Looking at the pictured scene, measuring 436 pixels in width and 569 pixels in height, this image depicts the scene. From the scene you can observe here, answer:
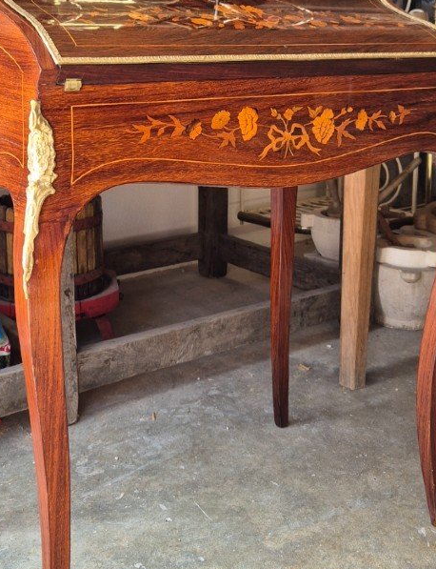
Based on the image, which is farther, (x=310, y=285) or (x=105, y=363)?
(x=310, y=285)

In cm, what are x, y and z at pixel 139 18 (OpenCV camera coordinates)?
(-12, -39, 107)

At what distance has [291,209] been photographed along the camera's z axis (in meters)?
1.90

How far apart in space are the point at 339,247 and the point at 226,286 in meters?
0.50

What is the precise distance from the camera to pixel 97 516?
5.53ft

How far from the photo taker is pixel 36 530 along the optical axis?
5.34ft

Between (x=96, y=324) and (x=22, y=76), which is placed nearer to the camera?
(x=22, y=76)

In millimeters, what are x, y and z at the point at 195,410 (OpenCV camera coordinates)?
(-65, 341, 2166)

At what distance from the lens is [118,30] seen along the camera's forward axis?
1.01m

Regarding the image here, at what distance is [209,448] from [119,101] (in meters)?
1.19

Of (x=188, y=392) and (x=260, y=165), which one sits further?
(x=188, y=392)

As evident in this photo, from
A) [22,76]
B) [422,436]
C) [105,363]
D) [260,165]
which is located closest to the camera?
[22,76]

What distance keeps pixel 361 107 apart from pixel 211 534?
92 centimetres

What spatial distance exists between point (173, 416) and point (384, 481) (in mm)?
582

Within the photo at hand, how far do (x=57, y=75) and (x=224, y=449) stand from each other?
1.28 meters

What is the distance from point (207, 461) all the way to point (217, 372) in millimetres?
530

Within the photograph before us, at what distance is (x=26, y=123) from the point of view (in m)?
0.93

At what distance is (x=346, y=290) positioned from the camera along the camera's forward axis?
7.41 feet

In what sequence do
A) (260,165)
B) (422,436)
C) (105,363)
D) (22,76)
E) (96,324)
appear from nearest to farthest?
(22,76) < (260,165) < (422,436) < (105,363) < (96,324)

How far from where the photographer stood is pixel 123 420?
2100 millimetres

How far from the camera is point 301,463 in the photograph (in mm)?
1911

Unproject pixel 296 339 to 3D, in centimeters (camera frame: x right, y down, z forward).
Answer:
(27, 18, 268)

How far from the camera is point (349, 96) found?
1.23 metres
